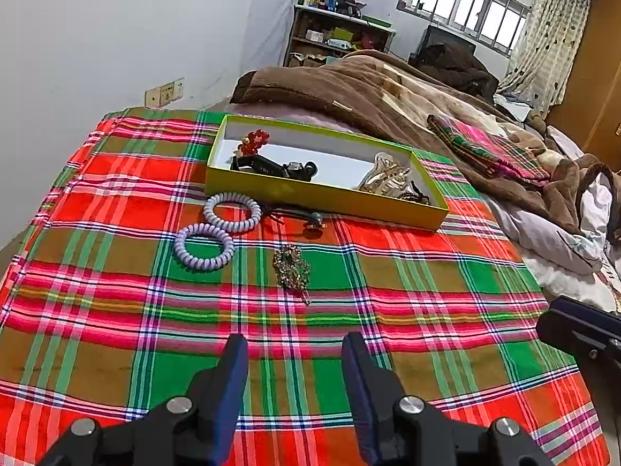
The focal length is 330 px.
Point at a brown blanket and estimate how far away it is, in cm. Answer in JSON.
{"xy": [371, 90], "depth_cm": 74.8}
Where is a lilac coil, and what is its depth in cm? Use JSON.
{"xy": [207, 230], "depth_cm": 28.5}
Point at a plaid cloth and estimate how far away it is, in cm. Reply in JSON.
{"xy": [466, 138], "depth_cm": 80.0}
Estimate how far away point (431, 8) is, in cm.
191.3
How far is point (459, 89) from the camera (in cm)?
189.2
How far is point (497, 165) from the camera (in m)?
0.669
